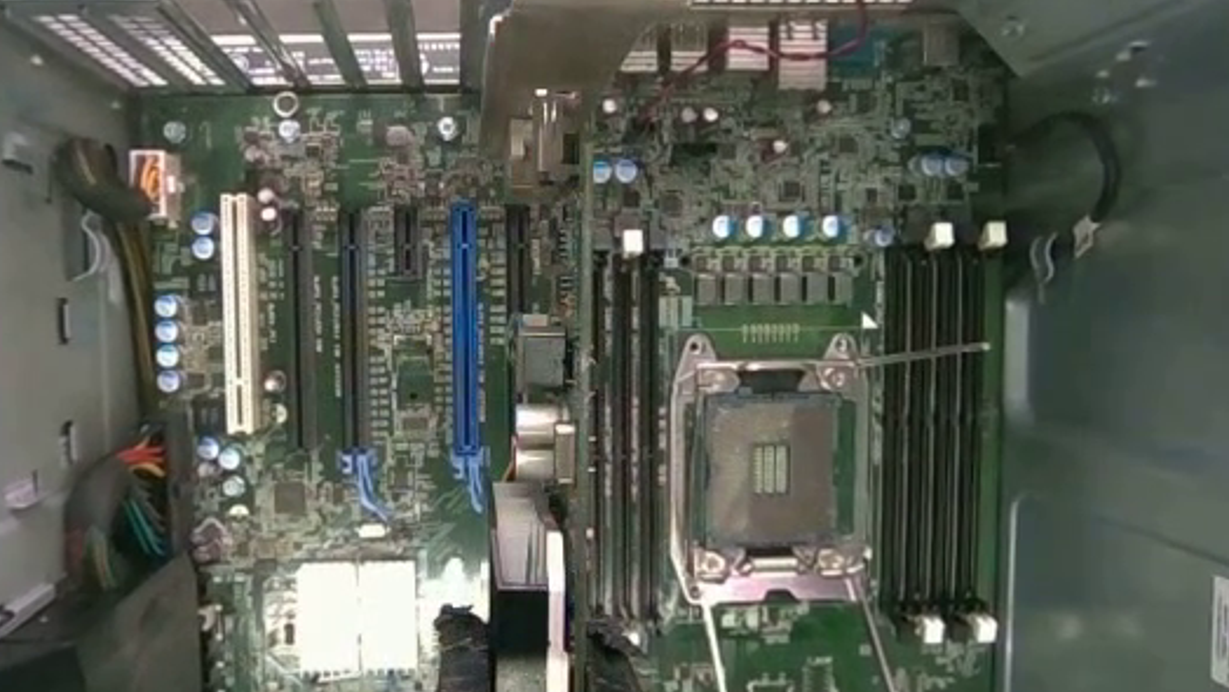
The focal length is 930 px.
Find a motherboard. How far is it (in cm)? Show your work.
Position in the image: (716, 334)
Edges: (165, 395), (995, 395)
Size in the image = 995 - 165 = 830 px
Actual size ≈ 31.6 cm
Depth = focal length × actual size / size in the image = 930 × 31.6 / 830 = 35.4 cm
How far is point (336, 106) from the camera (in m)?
0.341
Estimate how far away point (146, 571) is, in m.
0.295
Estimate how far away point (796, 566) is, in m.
0.350
